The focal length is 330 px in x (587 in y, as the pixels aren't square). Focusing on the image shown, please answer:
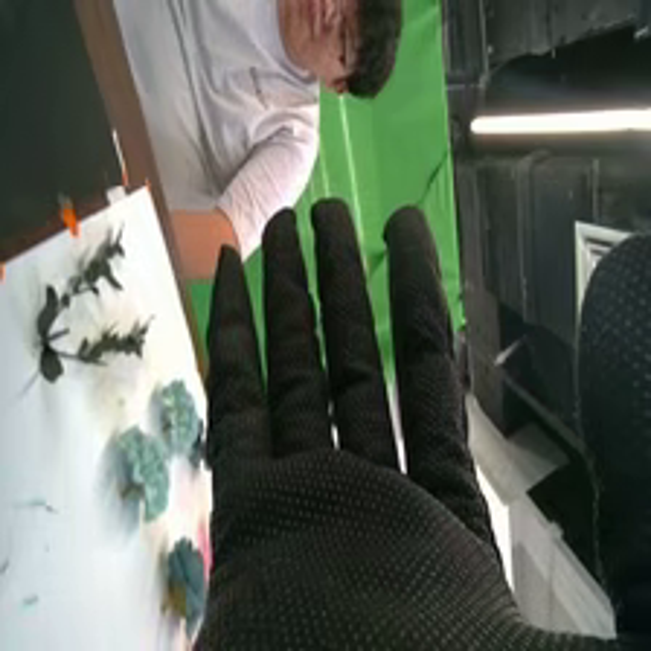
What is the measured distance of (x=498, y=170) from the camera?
207.6cm

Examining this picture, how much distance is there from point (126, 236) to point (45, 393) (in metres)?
0.16

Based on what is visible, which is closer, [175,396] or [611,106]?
[175,396]

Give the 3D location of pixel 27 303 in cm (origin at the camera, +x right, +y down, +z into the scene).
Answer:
(-17.4, -0.6, 18.8)

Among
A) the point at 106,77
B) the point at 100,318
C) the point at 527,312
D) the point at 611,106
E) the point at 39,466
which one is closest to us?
the point at 39,466

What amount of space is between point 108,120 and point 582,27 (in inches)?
78.49

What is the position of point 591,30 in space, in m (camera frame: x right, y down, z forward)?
(1.216, -0.762, 1.507)

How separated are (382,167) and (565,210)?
114.6 cm

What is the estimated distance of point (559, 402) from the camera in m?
2.13

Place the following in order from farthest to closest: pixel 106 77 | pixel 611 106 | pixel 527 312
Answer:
1. pixel 527 312
2. pixel 611 106
3. pixel 106 77

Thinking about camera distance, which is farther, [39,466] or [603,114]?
[603,114]

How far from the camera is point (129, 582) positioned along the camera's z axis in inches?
9.09

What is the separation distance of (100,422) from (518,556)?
2.97m

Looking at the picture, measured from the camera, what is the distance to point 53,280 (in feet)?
0.69

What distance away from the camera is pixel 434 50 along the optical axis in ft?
4.35

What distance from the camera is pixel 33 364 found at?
0.18 m

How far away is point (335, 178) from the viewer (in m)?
1.31

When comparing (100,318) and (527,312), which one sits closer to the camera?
(100,318)

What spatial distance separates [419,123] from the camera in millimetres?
1344

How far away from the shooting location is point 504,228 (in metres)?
2.13

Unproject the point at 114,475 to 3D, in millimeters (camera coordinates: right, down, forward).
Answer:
(-155, 62, 236)

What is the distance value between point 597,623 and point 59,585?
265.8 cm

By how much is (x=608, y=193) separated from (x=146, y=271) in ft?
6.51
